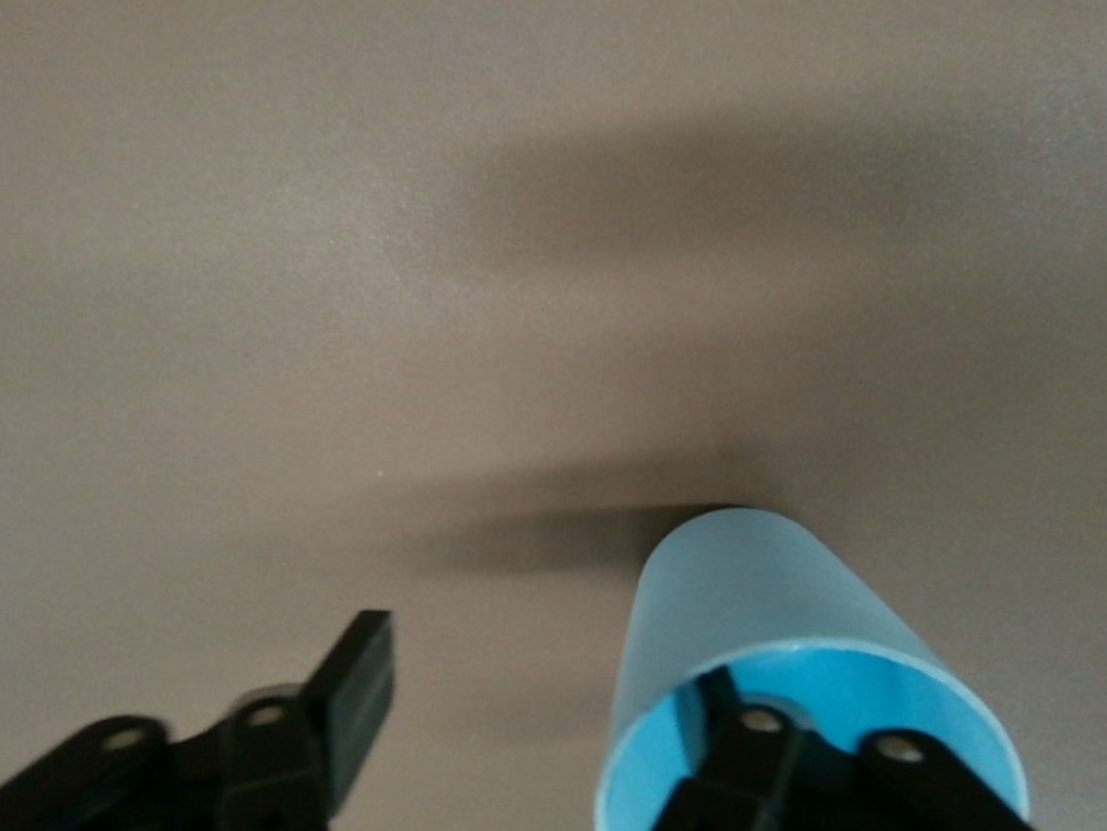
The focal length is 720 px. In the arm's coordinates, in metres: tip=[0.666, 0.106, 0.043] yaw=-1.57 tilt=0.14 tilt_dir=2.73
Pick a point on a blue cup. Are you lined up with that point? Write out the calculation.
Blue cup: at (743, 591)
Spot straight below the gripper: (551, 571)
Error right in the picture ~ 0.045 m
Error up in the picture ~ 0.025 m (measured in the arm's xy plane; from this camera angle, the point appears below the landing spot)
Picture right, in the arm's axes = (cos(yaw), sin(yaw)) = (cos(-1.57), sin(-1.57)) = (0.001, -1.000)
Picture up, in the arm's axes = (-sin(yaw), cos(yaw)) = (1.000, 0.001)
Move = error right * picture right + error up * picture up = 0.045 * (0.001, -1.000) + 0.025 * (1.000, 0.001) = (0.025, -0.045) m
New position = tip + move = (0.666, 0.106) + (0.025, -0.045) = (0.691, 0.061) m
Distance to move = sqrt(0.025**2 + (-0.045)**2) = 0.051 m
Lined up (within 0.02 m)? 0.051 >= 0.02, so no
